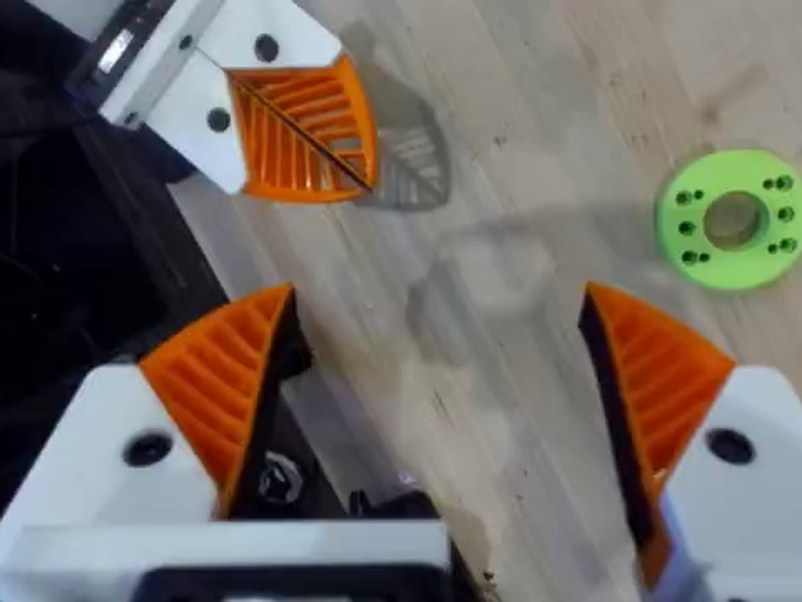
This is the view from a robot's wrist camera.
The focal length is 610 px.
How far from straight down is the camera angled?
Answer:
17 degrees.
